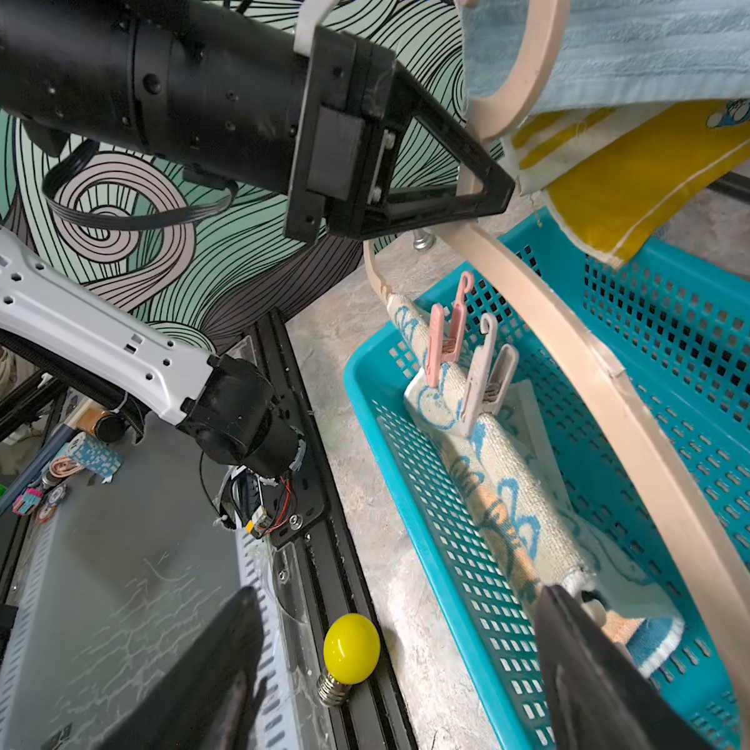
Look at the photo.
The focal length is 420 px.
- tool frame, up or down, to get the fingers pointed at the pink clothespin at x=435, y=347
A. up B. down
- B
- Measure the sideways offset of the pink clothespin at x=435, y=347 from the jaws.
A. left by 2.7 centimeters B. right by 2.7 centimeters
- B
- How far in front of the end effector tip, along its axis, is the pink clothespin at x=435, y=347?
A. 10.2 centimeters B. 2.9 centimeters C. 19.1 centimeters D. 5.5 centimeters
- C
